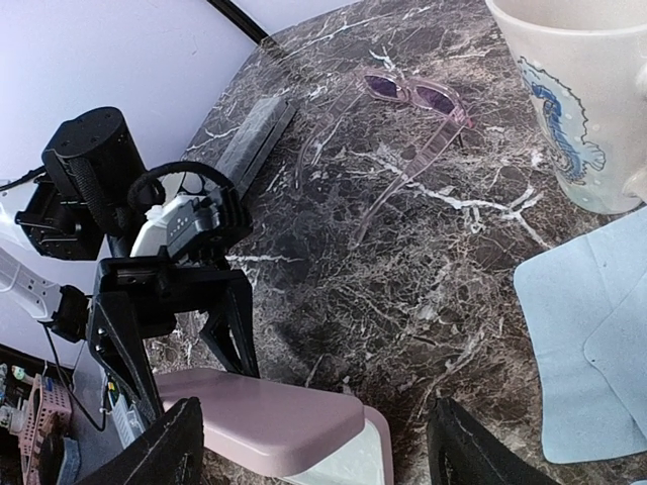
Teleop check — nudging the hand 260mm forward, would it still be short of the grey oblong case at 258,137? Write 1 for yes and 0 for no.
1
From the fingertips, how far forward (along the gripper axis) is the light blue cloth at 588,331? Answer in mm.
Roughly 50mm
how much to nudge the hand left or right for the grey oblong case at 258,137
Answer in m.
0.075m left
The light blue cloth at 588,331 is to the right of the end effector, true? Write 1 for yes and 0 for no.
1
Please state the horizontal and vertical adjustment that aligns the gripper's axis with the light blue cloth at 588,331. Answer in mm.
152mm right / 20mm down
